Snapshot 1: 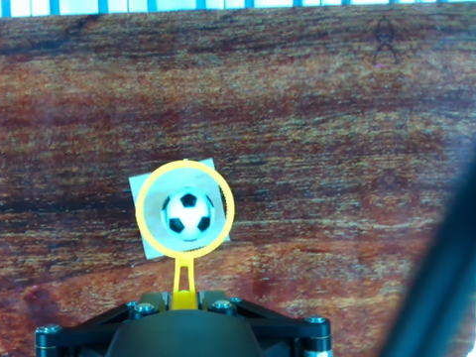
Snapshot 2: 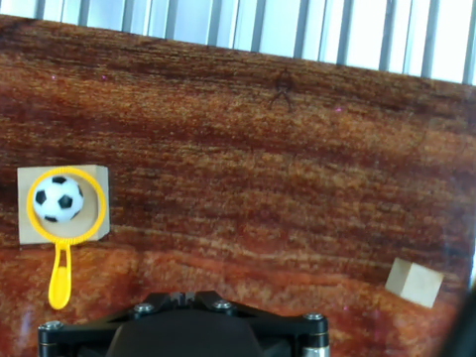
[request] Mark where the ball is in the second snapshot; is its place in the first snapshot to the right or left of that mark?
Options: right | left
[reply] right
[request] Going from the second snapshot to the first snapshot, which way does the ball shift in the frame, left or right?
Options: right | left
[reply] right
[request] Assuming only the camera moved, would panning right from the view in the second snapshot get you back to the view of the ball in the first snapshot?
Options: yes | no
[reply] no
